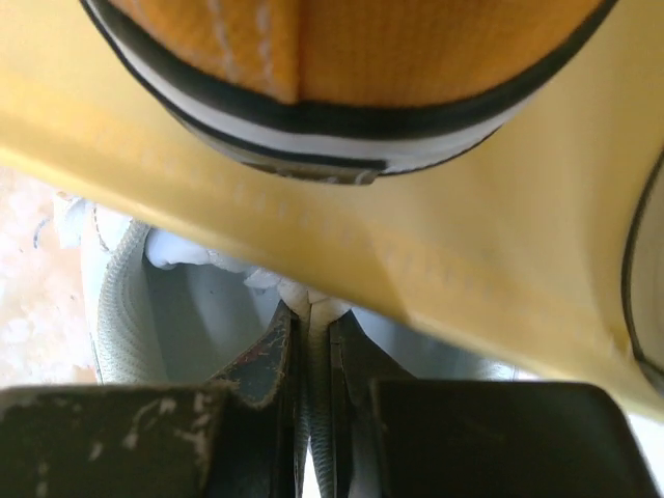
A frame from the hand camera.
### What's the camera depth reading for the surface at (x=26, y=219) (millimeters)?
Approx. 210 mm

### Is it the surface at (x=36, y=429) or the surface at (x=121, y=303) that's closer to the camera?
The surface at (x=36, y=429)

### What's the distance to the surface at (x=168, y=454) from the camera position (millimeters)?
Approx. 30 mm

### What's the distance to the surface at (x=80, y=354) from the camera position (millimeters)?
Approx. 215 mm

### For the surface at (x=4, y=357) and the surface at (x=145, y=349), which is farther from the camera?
The surface at (x=4, y=357)

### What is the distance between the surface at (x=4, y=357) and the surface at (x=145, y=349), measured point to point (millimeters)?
Approx. 132 mm

